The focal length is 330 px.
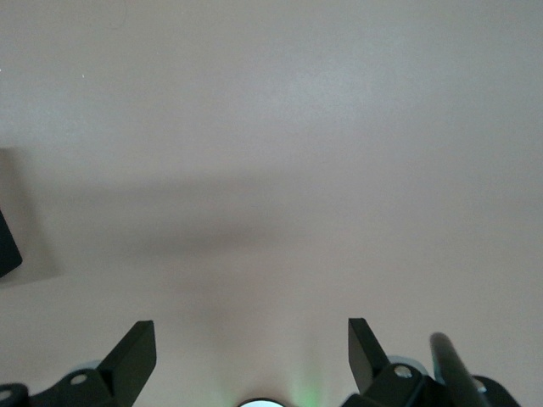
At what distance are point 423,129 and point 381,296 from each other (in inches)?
12.52

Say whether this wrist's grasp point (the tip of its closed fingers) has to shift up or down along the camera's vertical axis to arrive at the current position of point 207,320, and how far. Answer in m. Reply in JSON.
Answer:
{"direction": "down", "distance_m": 0.167}

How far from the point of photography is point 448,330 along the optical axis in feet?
2.120

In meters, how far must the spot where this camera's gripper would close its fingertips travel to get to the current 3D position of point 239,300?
0.490

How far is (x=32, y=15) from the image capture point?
0.524 metres

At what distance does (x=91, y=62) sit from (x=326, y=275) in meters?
0.553

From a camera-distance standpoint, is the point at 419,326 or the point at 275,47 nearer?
the point at 275,47

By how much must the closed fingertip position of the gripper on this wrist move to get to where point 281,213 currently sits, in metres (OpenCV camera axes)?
(0.025, -0.045, 0.431)

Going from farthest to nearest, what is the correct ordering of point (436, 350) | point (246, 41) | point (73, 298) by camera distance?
point (73, 298) → point (246, 41) → point (436, 350)

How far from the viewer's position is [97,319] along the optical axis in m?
0.647

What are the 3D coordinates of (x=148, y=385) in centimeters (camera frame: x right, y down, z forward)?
(-26.1, 37.8, 68.0)

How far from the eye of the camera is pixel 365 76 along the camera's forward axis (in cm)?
54.1

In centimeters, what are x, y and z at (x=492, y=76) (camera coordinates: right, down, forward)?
(36.2, -21.2, 53.8)

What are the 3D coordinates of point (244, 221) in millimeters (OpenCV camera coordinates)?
(-52, 31, 599)

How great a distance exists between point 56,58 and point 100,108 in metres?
0.102

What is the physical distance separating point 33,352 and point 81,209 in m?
0.332

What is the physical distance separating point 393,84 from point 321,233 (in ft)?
0.927

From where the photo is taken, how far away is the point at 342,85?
0.544 m

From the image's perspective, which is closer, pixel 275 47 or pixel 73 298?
pixel 275 47

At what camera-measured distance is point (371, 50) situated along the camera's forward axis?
0.532 metres

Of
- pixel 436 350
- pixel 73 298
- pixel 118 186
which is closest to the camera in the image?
pixel 436 350

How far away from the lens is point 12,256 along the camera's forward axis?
0.601m

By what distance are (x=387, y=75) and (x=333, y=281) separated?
14.92 inches

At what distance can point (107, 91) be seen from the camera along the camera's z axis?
0.549 metres

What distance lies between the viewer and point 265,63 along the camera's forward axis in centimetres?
53.7

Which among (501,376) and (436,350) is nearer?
(436,350)

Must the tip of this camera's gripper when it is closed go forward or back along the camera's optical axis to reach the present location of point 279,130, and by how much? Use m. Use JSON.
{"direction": "forward", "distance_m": 0.398}
